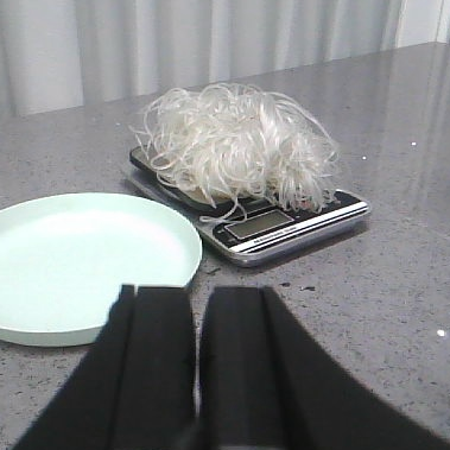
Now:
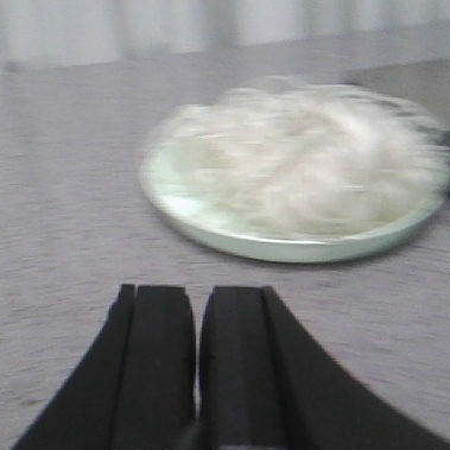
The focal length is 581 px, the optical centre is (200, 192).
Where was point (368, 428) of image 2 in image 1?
on the gripper
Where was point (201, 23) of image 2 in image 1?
out of view
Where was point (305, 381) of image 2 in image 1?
on the gripper
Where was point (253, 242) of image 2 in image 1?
[33, 339]
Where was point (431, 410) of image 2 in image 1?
out of view
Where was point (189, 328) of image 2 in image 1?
on the gripper
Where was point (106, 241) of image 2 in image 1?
out of view
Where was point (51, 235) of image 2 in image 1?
out of view
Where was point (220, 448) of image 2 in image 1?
on the gripper
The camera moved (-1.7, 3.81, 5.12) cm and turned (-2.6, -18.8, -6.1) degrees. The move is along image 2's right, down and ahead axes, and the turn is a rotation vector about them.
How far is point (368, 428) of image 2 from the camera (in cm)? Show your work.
Match in image 1: it moves with the camera, so can't triangulate
Estimated depth ≈ 7.0 cm
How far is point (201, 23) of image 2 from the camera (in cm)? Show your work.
Match in image 1: out of view, so can't triangulate
Estimated depth ≈ 71.8 cm
